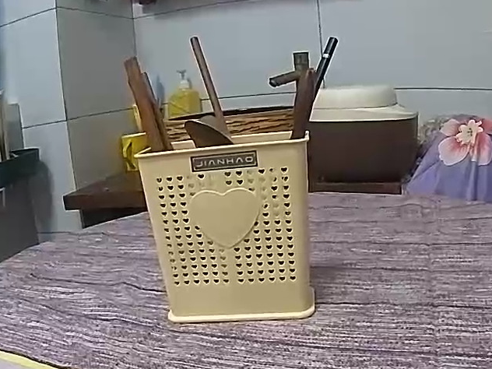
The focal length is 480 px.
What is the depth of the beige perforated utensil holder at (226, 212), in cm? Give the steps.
True span ≈ 13.0 cm
Edges: (152, 231), (307, 224)
Span in pixels = √((307 − 152)² + (231 − 224)²) = 155 px
Distance from the camera = focal length × true span ÷ span in pixels = 480 × 13.0 ÷ 155 = 40.3 cm
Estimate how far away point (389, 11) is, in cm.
120.8
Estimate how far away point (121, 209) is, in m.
1.104
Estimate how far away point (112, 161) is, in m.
1.321
